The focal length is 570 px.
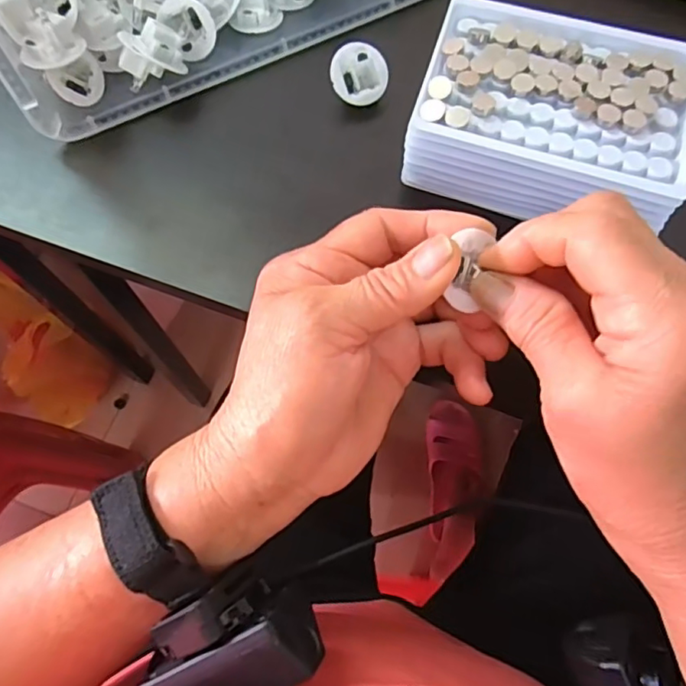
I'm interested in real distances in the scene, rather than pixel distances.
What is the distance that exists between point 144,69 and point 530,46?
0.209m

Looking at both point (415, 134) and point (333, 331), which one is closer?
point (333, 331)

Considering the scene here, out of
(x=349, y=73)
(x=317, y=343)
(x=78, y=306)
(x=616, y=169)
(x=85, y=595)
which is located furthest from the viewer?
(x=78, y=306)

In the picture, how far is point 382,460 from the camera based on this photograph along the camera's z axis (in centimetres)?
98.6

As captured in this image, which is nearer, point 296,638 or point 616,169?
point 296,638

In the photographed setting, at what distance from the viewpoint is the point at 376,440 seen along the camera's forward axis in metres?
0.241

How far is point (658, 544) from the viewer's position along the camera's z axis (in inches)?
7.64

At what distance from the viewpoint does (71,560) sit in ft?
0.755

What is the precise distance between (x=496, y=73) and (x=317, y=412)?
18.9 cm

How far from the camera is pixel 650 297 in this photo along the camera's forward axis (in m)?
0.171

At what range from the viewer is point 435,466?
0.952 metres

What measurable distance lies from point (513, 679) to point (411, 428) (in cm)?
67.8

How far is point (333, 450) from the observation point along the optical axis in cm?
22.5

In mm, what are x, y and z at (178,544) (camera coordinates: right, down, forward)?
(-63, 78, 223)

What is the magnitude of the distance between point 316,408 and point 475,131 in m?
0.154

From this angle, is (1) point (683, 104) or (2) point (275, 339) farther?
(1) point (683, 104)

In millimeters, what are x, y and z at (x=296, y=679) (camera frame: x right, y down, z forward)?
(-17, 124, 215)

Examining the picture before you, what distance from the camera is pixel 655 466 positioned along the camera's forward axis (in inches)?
7.00

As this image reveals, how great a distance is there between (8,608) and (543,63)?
33.7 centimetres

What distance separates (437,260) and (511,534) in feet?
1.036

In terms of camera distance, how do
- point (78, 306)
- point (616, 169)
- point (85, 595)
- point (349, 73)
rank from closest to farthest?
point (85, 595) → point (616, 169) → point (349, 73) → point (78, 306)

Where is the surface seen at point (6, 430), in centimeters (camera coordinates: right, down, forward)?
(-39.2, 10.1, 67.8)

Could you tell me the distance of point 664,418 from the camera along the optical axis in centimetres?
17.1
